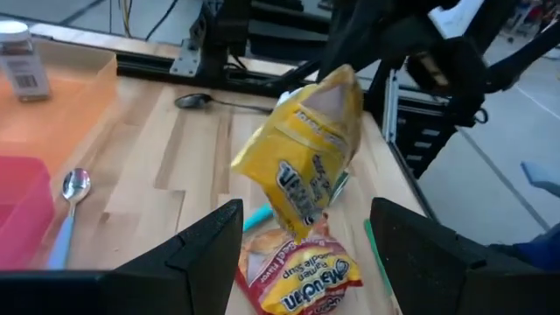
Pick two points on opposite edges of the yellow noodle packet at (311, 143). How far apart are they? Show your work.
Physical size ≈ 6.3 cm
Edges: (275, 111), (342, 171)
Size in pixels = √((342 - 275)² + (171 - 111)²) = 90 px
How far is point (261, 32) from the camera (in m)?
1.524
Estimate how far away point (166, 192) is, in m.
0.375
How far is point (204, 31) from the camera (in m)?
0.512
